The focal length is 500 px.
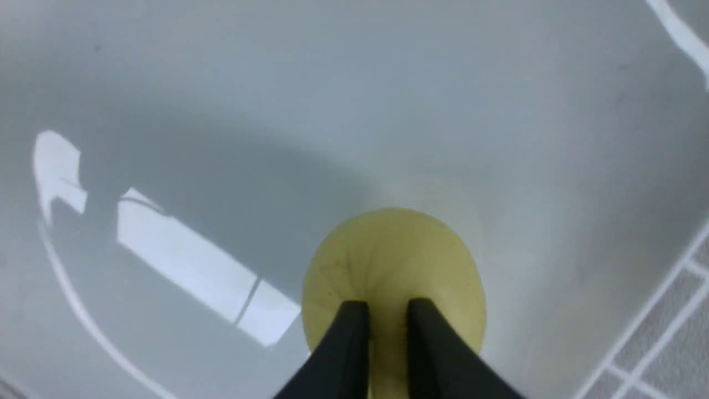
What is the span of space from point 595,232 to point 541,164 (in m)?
0.03

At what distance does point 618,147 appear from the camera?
0.16 metres

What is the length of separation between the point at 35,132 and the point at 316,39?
12.0 cm

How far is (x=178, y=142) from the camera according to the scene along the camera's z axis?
0.19 m

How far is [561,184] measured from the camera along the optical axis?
165 millimetres

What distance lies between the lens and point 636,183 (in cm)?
16.2

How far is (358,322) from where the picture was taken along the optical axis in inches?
4.00

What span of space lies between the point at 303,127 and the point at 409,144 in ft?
0.13

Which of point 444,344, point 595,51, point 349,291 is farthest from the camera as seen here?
point 595,51

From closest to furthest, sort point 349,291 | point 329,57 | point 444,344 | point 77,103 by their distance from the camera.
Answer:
point 444,344, point 349,291, point 329,57, point 77,103

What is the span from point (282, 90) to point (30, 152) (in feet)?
0.36

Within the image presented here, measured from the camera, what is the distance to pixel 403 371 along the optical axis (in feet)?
0.36

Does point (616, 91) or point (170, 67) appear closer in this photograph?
point (616, 91)

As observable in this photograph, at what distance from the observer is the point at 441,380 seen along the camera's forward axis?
0.262ft

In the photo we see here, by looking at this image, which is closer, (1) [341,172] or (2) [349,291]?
(2) [349,291]

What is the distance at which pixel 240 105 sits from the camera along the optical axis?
18.6 cm

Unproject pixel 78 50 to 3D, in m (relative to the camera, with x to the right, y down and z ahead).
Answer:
(-0.110, -0.061, 0.193)

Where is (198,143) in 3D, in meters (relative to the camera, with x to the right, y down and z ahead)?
(-0.064, -0.025, 0.192)

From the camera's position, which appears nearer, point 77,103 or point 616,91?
point 616,91

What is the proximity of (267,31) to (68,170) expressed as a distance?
100 mm

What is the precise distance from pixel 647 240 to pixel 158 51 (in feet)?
0.61

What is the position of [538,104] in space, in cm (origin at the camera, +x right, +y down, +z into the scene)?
(5.6, -3.4, 16.2)

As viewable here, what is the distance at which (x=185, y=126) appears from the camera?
0.19 meters
